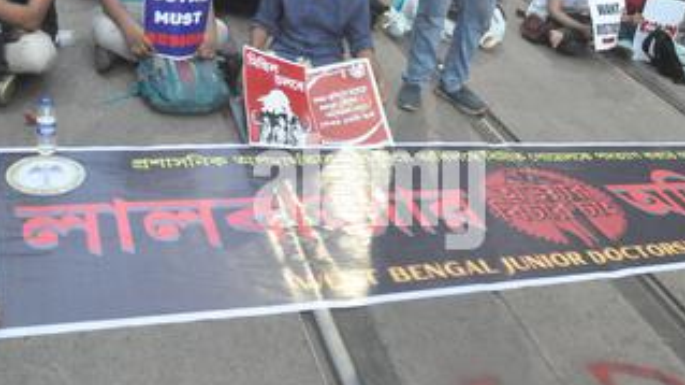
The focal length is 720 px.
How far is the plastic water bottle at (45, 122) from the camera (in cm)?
323.4
